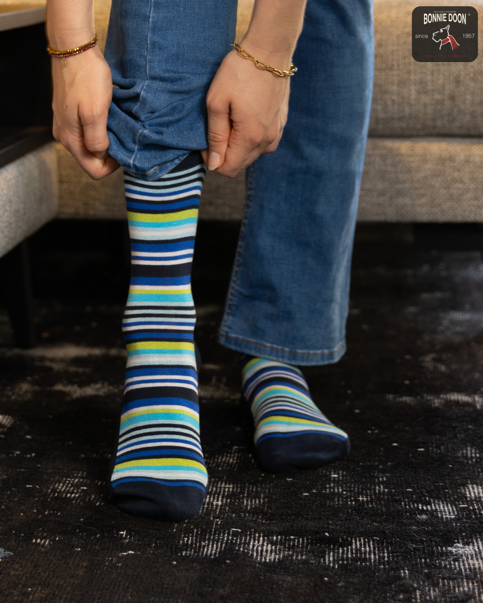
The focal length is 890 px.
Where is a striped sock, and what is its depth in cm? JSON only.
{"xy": [162, 353], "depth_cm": 100.4}
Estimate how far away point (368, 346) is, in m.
1.433
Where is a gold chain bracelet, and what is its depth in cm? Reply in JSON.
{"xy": [264, 64], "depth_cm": 93.6}
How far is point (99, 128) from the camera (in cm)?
94.2
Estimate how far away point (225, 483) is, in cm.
103.0
